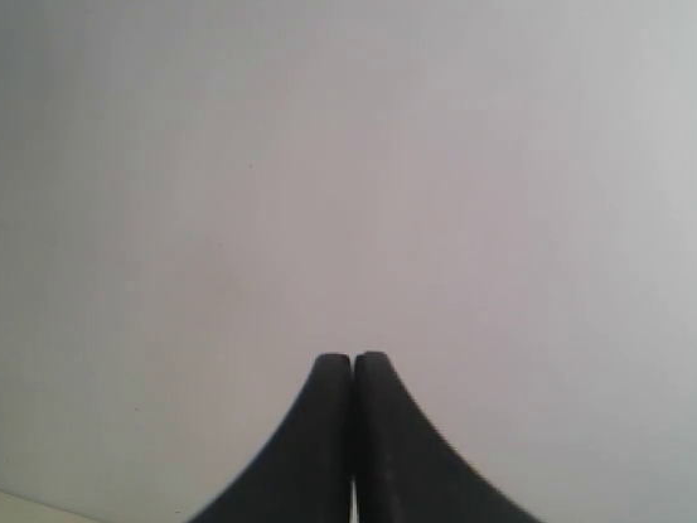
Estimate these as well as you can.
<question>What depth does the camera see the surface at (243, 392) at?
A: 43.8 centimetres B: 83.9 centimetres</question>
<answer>B</answer>
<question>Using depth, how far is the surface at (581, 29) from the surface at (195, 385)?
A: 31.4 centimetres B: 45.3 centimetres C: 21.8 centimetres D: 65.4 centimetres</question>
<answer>D</answer>
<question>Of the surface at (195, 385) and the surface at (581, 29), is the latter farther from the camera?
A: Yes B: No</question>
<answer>B</answer>
